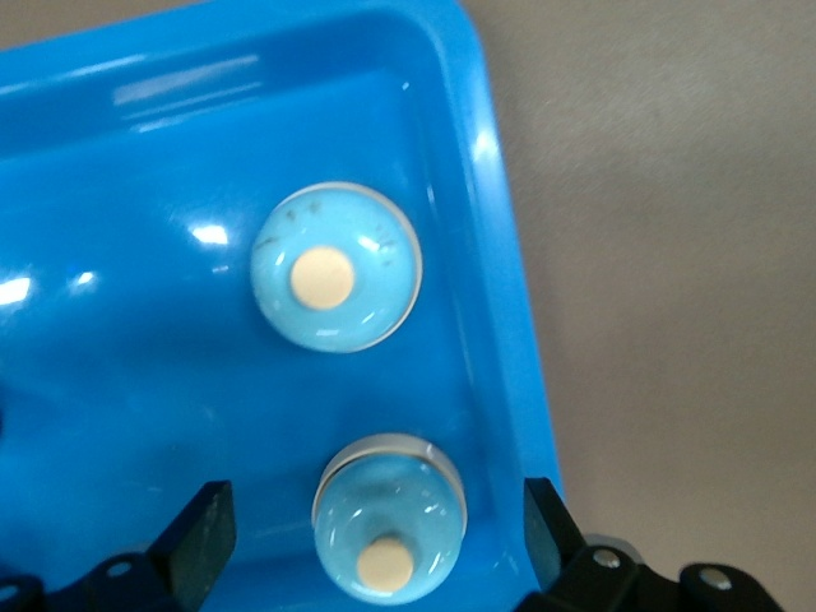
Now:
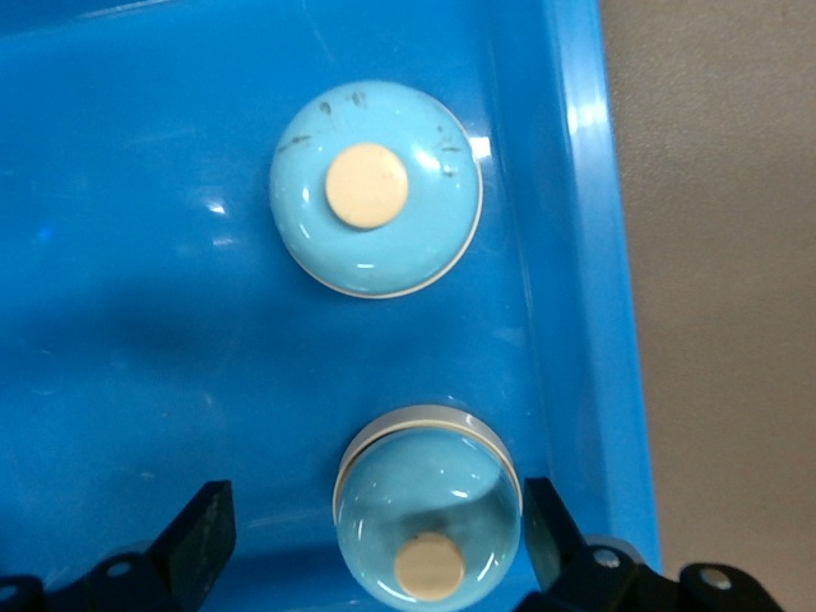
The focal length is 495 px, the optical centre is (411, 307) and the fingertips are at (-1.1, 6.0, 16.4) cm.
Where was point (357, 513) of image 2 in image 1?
[331, 523]
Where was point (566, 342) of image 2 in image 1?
[491, 383]
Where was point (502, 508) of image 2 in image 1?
[446, 516]
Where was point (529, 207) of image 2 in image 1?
[460, 274]
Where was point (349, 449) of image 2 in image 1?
[326, 471]
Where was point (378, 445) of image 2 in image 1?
[348, 468]
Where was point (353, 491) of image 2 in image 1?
[328, 505]
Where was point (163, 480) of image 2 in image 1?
[170, 493]
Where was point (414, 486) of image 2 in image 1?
[376, 501]
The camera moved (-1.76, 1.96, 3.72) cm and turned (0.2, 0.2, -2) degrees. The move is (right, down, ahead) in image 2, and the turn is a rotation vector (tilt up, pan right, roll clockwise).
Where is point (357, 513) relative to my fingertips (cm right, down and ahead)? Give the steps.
Same point in image 1: (331, 523)
Lens distortion: small
With the camera's turn undone = (331, 523) rotated by (-0.2, -0.2, 2) degrees = (322, 522)
Parallax in x = 322 - 357 = -35 px
Pixels from centre = 322 - 411 = -89 px
Depth = (focal length · move right - pixels from centre · move ahead) / parallax = (495 · (-1.76) - (-89) · 3.72) / (-35) = (-871.2 - (-331.08)) / (-35) = -540.12 / (-35) = 15.4 cm
Right of the camera = (x - centre x) · depth / focal length = (357 - 411) · 15.4 / 495 = -1.7 cm
Down from the camera = (y - centre y) · depth / focal length = (513 - 307) · 15.4 / 495 = 6.4 cm
Offset = (right, down, depth) - fingertips = (-1.7, 6.4, 15.4) - (-1.1, 6.0, 16.4) = (-0.6, 0.4, -1.0) cm
Between the fingers? yes
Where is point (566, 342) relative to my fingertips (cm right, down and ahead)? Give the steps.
Same point in image 1: (491, 383)
Lens distortion: small
With the camera's turn undone = (491, 383) rotated by (-0.2, -0.2, 2) degrees = (487, 387)
Parallax in x = 487 - 566 = -79 px
Pixels from centre = 487 - 411 = 76 px
Depth = (focal length · move right - pixels from centre · move ahead) / parallax = (495 · (-1.76) - 76 · 3.72) / (-79) = (-871.2 - 282.72) / (-79) = -1153.92 / (-79) = 14.6 cm
Right of the camera = (x - centre x) · depth / focal length = (566 - 411) · 14.6 / 495 = 4.6 cm
Down from the camera = (y - centre y) · depth / focal length = (342 - 307) · 14.6 / 495 = 1.0 cm
Offset = (right, down, depth) - fingertips = (4.6, 1.0, 14.6) - (-1.1, 6.0, 16.4) = (5.7, -5.0, -1.8) cm
Between the fingers? no
